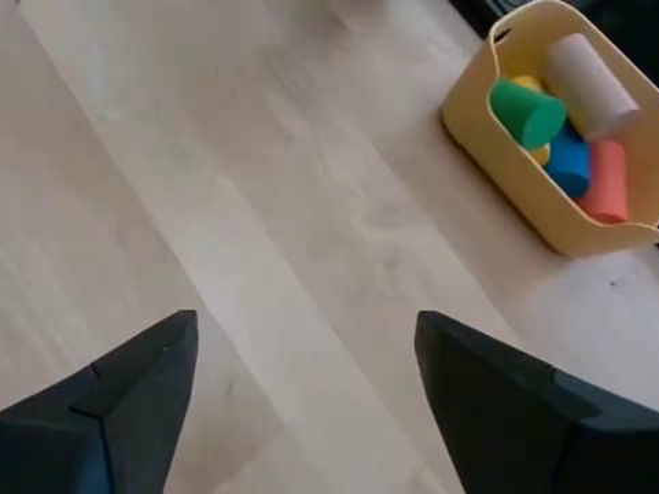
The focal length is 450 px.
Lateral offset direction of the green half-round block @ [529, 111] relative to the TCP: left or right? Right!
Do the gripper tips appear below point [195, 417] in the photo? No.
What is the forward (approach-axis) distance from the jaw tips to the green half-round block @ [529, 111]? 156mm in the pointing direction.
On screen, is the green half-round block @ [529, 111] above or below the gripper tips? The green half-round block @ [529, 111] appears above the gripper tips in the photo.
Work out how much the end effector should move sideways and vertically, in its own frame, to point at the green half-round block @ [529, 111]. It's 131mm right and 41mm up in the gripper's frame.
